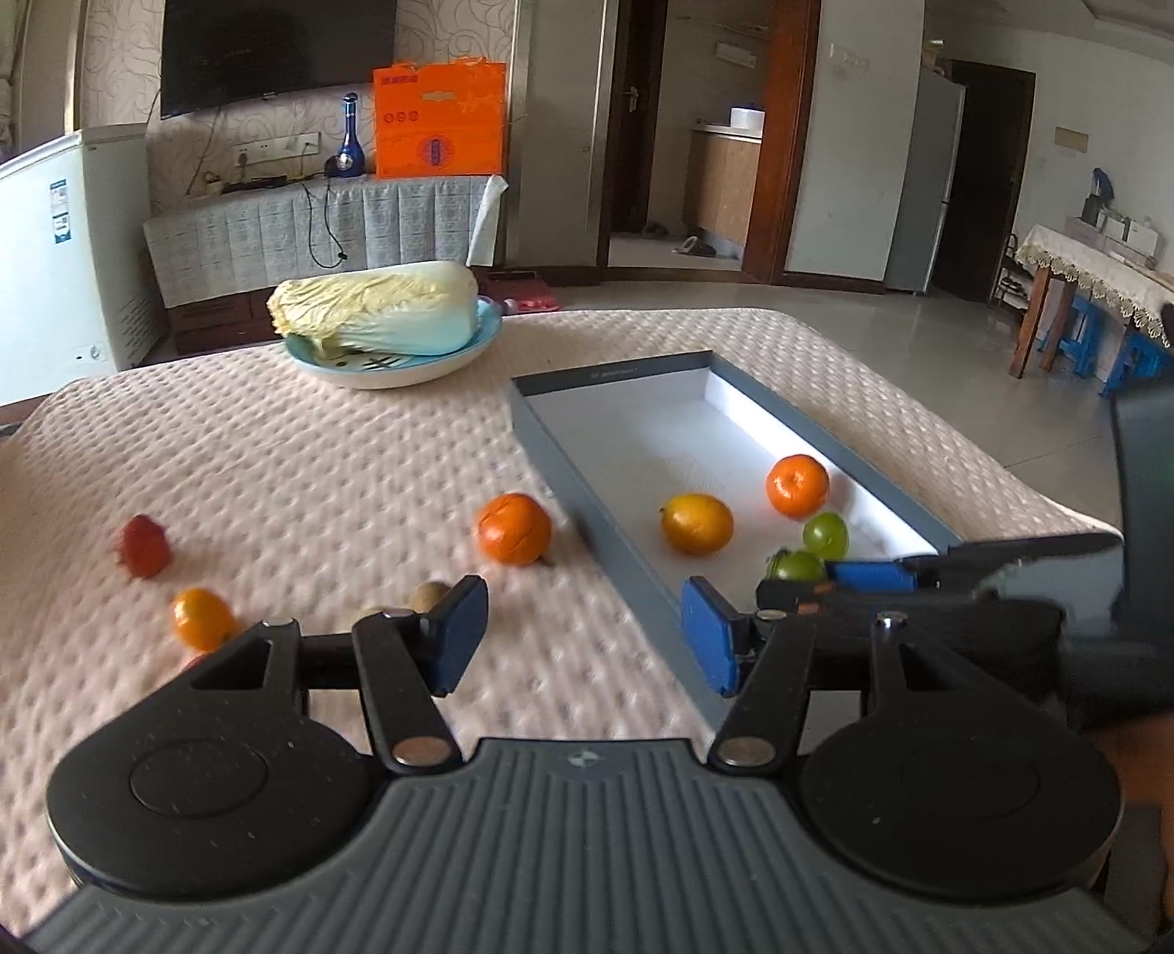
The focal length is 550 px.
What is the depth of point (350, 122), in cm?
152.7
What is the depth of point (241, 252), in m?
1.424
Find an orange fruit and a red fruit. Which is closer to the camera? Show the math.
Orange fruit: pixel (695, 521), depth ≈ 28.2 cm
Red fruit: pixel (144, 551), depth ≈ 23.3 cm
Depths: 23.3 < 28.2
Answer: red fruit
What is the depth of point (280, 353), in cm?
48.5
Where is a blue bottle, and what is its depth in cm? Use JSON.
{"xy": [348, 164], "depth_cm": 159.0}
